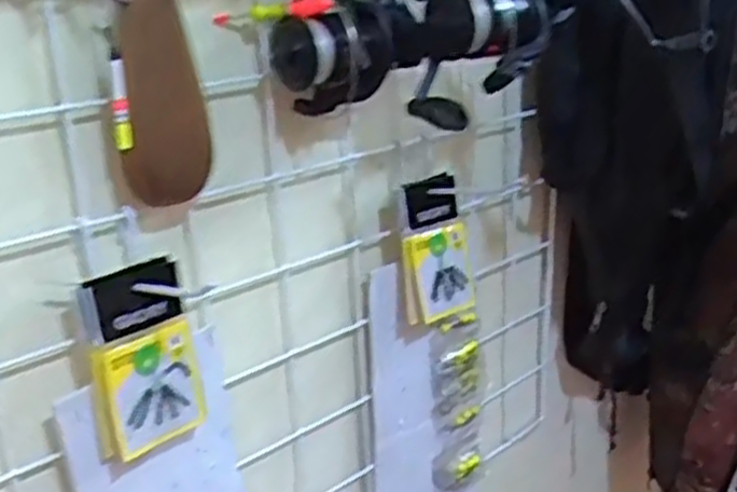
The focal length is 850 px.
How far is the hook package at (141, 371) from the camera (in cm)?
44.2
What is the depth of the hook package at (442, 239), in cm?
58.8
